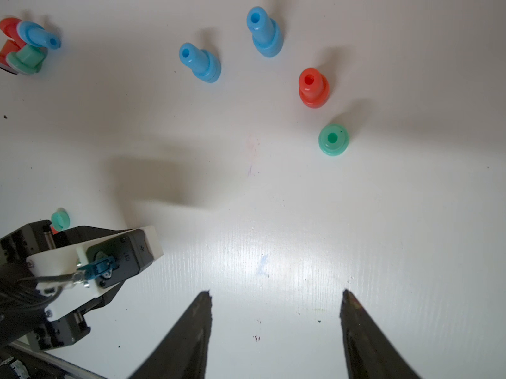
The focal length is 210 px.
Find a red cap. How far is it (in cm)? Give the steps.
Pixel: (313, 84)
Opposite edges: (314, 68), (314, 108)
Size in pixels = 108 - 68 = 40 px
Real size: about 3.3 cm
Distance = focal length * real size / size in pixels = 210 * 3.3 / 40 = 17.3 cm
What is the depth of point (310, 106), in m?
0.196
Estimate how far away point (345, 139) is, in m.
0.177
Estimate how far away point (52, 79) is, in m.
0.283
